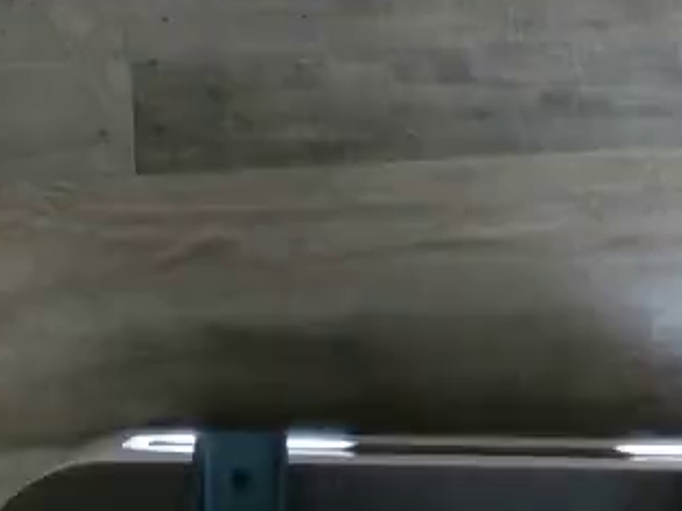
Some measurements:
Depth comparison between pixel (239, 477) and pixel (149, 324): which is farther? pixel (149, 324)
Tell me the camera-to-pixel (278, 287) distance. about 37.5 inches
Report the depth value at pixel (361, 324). about 37.4 inches
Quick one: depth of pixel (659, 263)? about 36.8 inches
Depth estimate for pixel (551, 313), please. about 37.0 inches
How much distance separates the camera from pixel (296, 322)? about 37.5 inches
